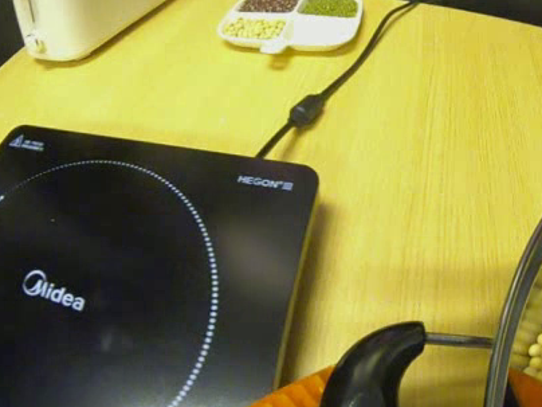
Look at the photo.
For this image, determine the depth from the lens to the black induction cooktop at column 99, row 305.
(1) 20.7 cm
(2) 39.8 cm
1

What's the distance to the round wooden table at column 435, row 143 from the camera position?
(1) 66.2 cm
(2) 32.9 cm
2

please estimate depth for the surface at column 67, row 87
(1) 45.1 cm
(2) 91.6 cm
1

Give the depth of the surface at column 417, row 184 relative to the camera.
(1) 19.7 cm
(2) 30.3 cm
2

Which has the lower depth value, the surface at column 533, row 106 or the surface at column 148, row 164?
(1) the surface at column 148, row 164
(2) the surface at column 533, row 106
1

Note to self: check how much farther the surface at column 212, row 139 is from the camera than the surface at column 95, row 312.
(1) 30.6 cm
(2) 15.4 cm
2

